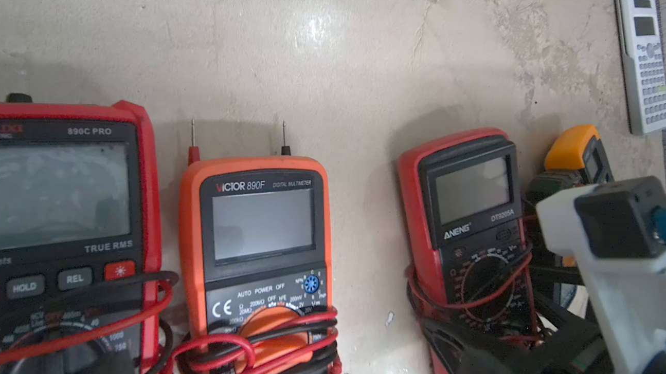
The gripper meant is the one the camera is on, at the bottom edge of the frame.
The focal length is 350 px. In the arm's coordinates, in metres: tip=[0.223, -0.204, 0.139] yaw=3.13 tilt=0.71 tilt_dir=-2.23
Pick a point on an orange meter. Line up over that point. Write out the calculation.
Orange meter: pixel (253, 204)
Going straight down, the gripper lands at: (222, 297)
Gap right in the picture ≈ 0.015 m
Gap up in the picture ≈ 0.042 m
Picture right, in the arm's axes = (cos(yaw), sin(yaw)) = (cos(3.13), sin(3.13)) = (-1.000, 0.012)
Picture up, in the arm's axes = (-sin(yaw), cos(yaw)) = (-0.012, -1.000)
Move = gap right * picture right + gap up * picture up = 0.015 * (-1.000, 0.012) + 0.042 * (-0.012, -1.000) = (-0.016, -0.042) m
Target = tip + move = (0.223, -0.204) + (-0.016, -0.042) = (0.207, -0.246) m
Length of the move = sqrt((-0.016)^2 + (-0.042)^2) = 0.045 m
Lined up already (within 0.02 m)? 0.045 >= 0.02, so no
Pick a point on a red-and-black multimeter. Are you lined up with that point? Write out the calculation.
Red-and-black multimeter: pixel (459, 174)
Going straight down, the gripper lands at: (222, 297)
Gap right in the picture ≈ 0.177 m
Gap up in the picture ≈ 0.061 m
Picture right, in the arm's axes = (cos(yaw), sin(yaw)) = (cos(3.13), sin(3.13)) = (-1.000, 0.012)
Picture up, in the arm's axes = (-sin(yaw), cos(yaw)) = (-0.012, -1.000)
Move = gap right * picture right + gap up * picture up = 0.177 * (-1.000, 0.012) + 0.061 * (-0.012, -1.000) = (-0.178, -0.059) m
Target = tip + move = (0.223, -0.204) + (-0.178, -0.059) = (0.045, -0.263) m
Length of the move = sqrt((-0.178)^2 + (-0.059)^2) = 0.188 m
Lined up (within 0.02 m)? 0.188 >= 0.02, so no
